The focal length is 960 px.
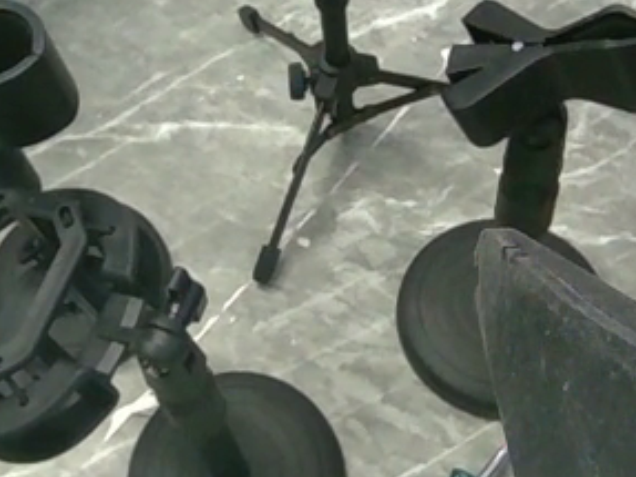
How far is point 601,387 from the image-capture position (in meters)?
0.10

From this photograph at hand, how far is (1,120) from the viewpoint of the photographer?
0.34 meters

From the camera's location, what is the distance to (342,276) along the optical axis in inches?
21.72

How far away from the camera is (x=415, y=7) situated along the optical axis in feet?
2.09

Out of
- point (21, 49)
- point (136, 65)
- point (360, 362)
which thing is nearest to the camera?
point (21, 49)

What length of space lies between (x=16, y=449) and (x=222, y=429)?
96 mm

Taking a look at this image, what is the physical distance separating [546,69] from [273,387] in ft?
0.81

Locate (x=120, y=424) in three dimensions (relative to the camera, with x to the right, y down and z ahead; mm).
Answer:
(-106, 98, 519)

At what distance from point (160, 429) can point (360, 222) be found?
16.2 cm

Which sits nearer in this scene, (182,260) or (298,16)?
(182,260)

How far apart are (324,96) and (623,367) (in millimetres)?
449

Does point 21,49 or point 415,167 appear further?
point 415,167

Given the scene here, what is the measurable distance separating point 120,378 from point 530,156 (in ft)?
0.87

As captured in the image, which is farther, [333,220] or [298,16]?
[298,16]

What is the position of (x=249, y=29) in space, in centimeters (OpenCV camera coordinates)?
(-4.7, -14.1, 63.8)

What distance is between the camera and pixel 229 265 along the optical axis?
0.56m

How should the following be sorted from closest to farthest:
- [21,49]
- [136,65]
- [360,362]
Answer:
[21,49]
[360,362]
[136,65]

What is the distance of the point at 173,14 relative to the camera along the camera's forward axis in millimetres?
651

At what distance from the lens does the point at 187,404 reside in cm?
37.1

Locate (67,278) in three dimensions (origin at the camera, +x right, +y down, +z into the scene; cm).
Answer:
(-9.1, 1.4, 34.4)

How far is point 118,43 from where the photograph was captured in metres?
0.64

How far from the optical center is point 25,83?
1.097ft

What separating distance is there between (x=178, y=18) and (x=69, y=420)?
376 millimetres
